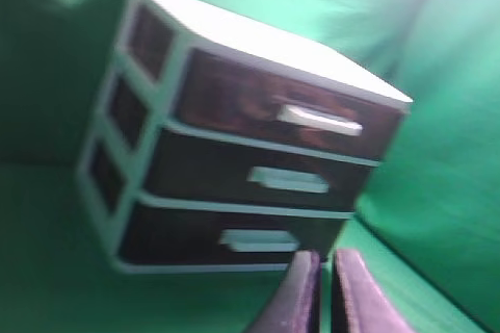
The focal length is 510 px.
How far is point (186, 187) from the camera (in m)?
0.589
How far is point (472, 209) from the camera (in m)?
0.848
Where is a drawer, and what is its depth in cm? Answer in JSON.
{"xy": [237, 101], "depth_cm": 56.7}
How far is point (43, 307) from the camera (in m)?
0.501
